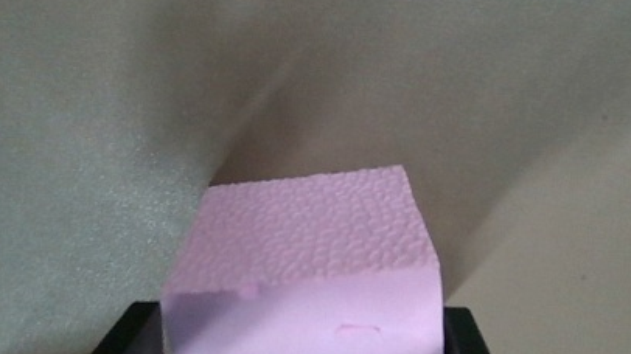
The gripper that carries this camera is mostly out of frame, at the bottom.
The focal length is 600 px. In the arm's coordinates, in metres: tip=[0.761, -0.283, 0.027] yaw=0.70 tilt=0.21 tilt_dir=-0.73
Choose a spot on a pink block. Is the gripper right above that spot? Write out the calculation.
Pink block: at (303, 345)
Where the gripper would land: (301, 347)
Gap right in the image ≈ 0.002 m
Gap up in the image ≈ 0.021 m
Image right, in the arm's axes = (cos(yaw), sin(yaw)) = (cos(0.70), sin(0.70)) = (0.765, 0.644)
Image up, in the arm's axes = (-sin(yaw), cos(yaw)) = (-0.644, 0.765)
Move = gap right × image right + gap up × image up = 0.002 × (0.765, 0.644) + 0.021 × (-0.644, 0.765) = (-0.012, 0.017) m
Goal = tip + move = (0.761, -0.283) + (-0.012, 0.017) = (0.749, -0.266) m
Distance to move = √((-0.012)² + 0.017²) = 0.021 m
Lined up (within 0.02 m)? 0.021 ≥ 0.02, so no
